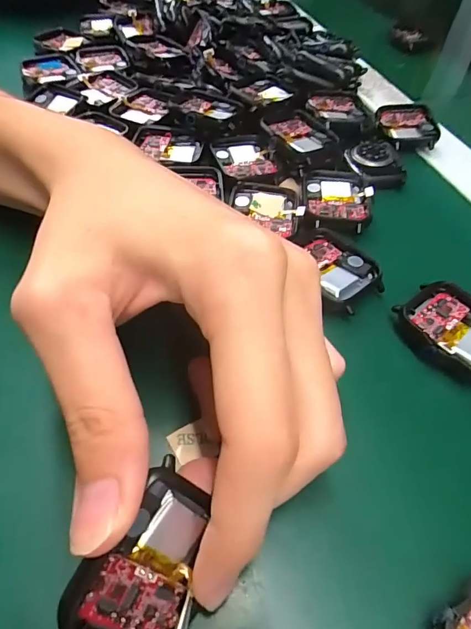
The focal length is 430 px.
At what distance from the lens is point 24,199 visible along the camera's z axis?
183 millimetres

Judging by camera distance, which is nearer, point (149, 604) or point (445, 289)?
point (149, 604)

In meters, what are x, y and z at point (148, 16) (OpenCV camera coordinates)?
(-0.072, -0.246, 0.356)

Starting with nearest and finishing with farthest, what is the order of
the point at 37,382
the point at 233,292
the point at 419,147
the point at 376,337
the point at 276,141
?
the point at 233,292 → the point at 37,382 → the point at 376,337 → the point at 276,141 → the point at 419,147

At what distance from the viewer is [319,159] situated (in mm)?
250

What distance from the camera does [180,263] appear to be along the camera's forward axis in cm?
11.5

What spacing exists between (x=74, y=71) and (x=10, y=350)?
0.779 ft

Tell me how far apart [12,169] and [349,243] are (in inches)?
6.04

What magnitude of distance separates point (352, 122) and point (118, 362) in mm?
230

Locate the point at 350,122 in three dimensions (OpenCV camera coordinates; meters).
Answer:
(0.072, -0.121, 0.273)

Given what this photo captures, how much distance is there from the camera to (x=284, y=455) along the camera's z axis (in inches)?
4.09

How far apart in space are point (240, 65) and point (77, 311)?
0.882ft

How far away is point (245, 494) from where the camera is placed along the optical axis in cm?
10.6

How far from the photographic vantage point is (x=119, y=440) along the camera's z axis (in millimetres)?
108

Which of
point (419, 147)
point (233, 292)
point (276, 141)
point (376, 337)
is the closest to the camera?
point (233, 292)

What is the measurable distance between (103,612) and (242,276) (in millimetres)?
89

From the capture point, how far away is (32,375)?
0.167m

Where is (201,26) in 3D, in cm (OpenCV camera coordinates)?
(-2.6, -22.0, 33.0)

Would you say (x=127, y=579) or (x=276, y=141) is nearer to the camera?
(x=127, y=579)

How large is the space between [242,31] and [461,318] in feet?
0.929

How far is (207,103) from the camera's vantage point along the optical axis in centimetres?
28.3

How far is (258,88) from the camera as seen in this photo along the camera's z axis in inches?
11.63

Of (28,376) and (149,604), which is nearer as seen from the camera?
(149,604)
